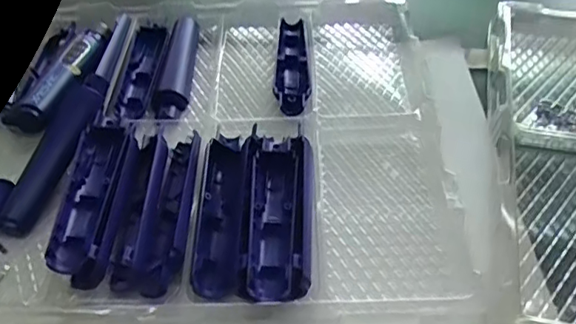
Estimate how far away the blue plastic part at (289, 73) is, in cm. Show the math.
Opposite edges: (291, 24), (291, 116)
True span ~ 10.3 cm
Span in pixels = 116 - 24 = 92 px
Focal length ~ 570 px
Distance from the camera = focal length * true span / span in pixels = 570 * 10.3 / 92 = 63.8 cm
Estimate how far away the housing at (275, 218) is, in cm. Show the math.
Opposite edges: (291, 138), (286, 300)
True span ~ 13.5 cm
Span in pixels = sqrt((291 - 286)**2 + (300 - 138)**2) = 162 px
Distance from the camera = focal length * true span / span in pixels = 570 * 13.5 / 162 = 47.5 cm
